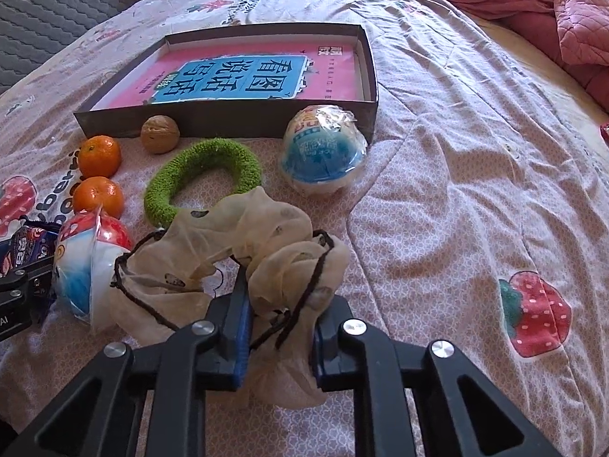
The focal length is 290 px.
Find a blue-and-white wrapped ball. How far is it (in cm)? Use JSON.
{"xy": [323, 156], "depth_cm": 15.0}
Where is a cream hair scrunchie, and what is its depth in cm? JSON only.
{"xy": [240, 255], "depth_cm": 10.4}
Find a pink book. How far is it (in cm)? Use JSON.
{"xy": [235, 75], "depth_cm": 30.3}
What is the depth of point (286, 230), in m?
0.106
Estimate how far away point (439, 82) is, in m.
0.276
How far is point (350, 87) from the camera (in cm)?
26.3
